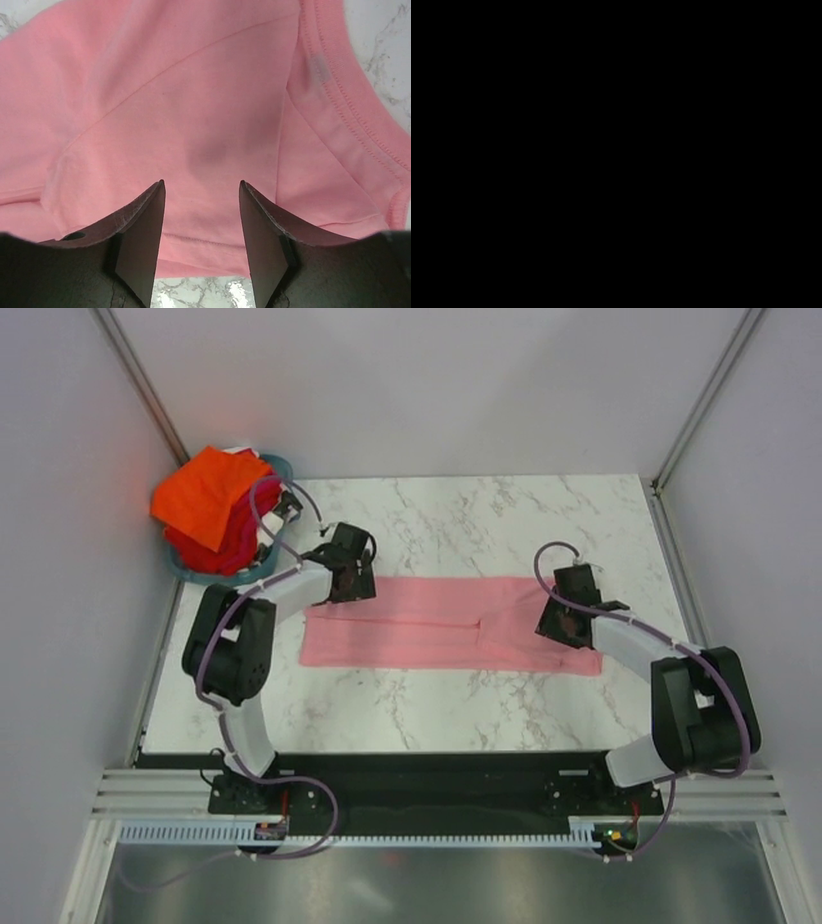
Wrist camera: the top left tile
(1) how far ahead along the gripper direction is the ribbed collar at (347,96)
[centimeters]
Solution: around 4.4 cm
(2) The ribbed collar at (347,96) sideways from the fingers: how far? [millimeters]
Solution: right 90 mm
